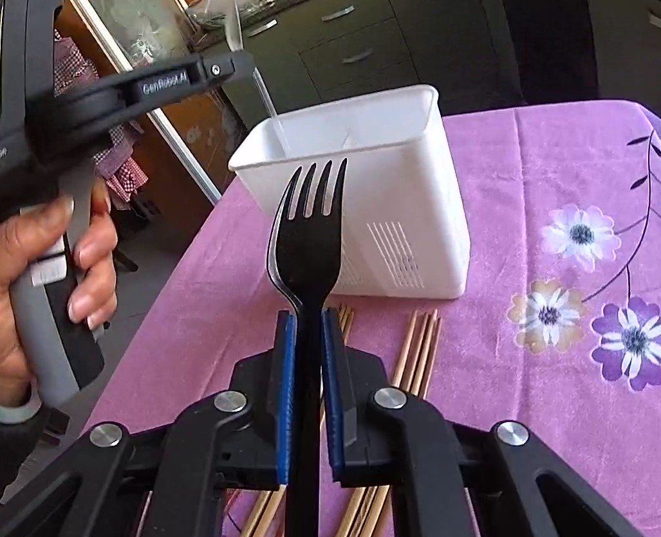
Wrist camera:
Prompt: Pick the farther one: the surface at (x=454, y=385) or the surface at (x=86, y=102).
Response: the surface at (x=454, y=385)

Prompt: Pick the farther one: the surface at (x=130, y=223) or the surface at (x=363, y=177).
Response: the surface at (x=130, y=223)

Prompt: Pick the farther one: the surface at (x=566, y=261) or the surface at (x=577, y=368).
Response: the surface at (x=566, y=261)

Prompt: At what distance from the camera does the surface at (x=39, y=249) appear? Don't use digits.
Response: one hundred thirty-five millimetres

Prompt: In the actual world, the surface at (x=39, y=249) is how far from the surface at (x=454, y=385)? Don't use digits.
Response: two hundred sixty-six millimetres

